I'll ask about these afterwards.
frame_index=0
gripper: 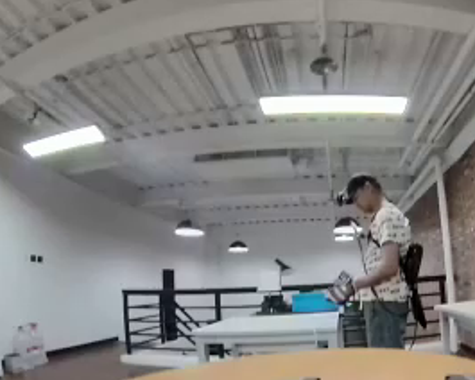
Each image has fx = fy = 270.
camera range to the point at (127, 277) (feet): 14
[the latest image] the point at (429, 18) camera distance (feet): 4
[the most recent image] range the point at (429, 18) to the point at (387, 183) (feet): 9
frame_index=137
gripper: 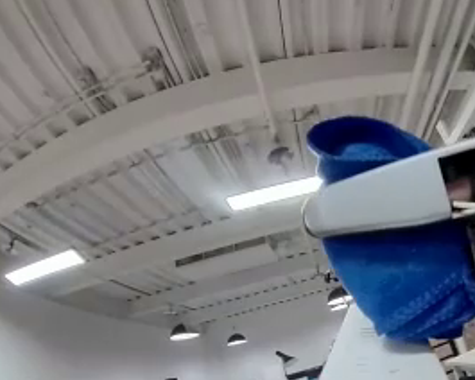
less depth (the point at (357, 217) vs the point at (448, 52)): point at (357, 217)
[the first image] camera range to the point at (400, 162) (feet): 10
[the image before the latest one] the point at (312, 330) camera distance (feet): 4
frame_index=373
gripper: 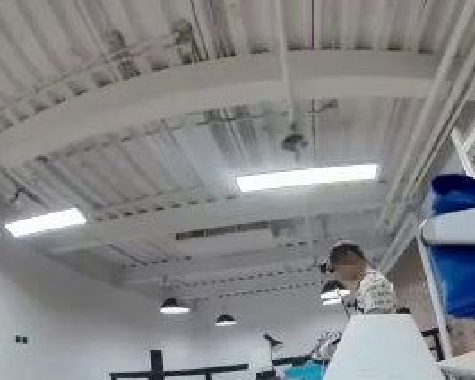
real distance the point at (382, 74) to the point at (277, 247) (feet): 10
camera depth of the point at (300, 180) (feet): 7
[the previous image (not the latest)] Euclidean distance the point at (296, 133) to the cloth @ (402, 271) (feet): 8
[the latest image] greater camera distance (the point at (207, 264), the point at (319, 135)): point at (207, 264)
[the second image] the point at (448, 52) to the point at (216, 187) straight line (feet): 8
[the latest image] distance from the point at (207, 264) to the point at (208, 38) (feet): 10
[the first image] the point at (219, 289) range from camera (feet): 9
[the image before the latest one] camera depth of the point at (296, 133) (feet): 8
